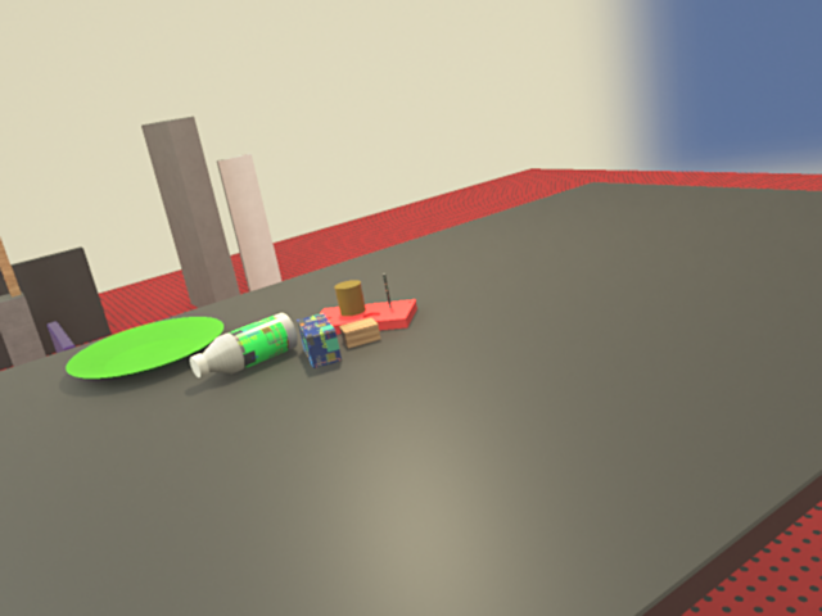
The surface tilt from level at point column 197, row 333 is 20°.
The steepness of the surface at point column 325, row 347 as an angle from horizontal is 90°.
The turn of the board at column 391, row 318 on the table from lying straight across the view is 11°.
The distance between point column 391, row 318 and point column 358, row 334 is 7 cm.
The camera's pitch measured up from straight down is 72°.
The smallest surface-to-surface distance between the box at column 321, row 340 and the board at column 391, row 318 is 3 cm.
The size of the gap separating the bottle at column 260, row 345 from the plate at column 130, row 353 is 6 cm.
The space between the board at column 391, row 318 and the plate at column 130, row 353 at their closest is 14 cm.
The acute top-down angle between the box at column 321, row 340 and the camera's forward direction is 14°.
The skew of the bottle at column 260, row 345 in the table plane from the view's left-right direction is 39°.
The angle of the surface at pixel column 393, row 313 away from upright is 88°.
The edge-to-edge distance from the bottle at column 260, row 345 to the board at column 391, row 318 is 4 cm.
